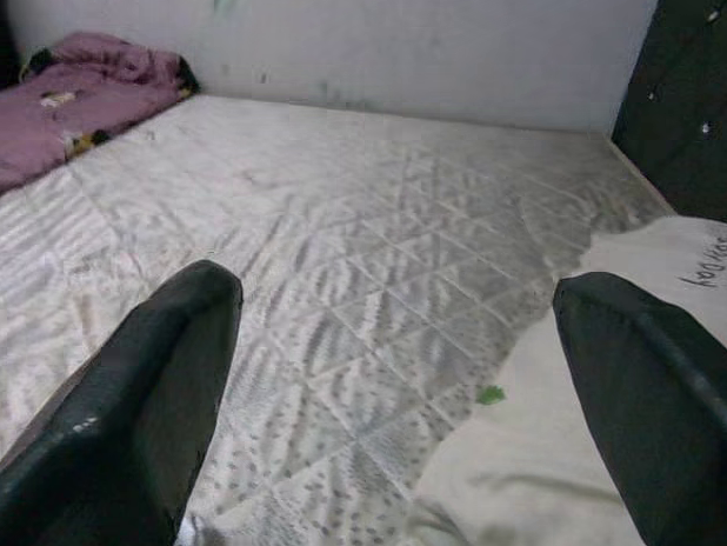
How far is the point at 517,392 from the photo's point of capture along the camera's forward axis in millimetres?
415

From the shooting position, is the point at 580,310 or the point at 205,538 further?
the point at 205,538

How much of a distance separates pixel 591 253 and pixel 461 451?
41.1cm

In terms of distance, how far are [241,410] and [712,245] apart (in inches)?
21.95

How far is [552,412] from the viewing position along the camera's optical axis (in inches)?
14.92

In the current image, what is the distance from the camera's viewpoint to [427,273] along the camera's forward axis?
725 mm

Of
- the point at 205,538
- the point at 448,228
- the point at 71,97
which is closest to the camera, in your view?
the point at 205,538

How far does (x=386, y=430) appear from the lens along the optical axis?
1.612 feet

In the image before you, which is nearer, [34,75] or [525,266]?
[525,266]

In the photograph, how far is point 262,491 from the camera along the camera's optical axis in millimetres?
429

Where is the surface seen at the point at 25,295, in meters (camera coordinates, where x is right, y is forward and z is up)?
(-0.447, 0.631, -0.030)

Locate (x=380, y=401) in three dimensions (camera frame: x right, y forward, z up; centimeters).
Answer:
(1.8, 52.0, -14.0)

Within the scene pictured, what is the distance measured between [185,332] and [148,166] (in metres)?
1.024

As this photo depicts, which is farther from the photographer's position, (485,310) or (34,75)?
(34,75)

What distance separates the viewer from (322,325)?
24.14 inches

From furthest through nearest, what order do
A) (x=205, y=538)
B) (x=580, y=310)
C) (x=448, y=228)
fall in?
(x=448, y=228)
(x=205, y=538)
(x=580, y=310)

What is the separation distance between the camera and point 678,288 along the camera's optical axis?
0.468 m

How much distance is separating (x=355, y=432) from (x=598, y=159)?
98.3cm

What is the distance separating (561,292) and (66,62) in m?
1.647

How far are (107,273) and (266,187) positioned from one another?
1.134 ft

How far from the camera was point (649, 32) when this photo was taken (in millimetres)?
1135

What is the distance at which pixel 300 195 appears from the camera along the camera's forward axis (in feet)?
2.980

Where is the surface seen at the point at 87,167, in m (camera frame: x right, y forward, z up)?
(-0.556, 0.959, 0.212)
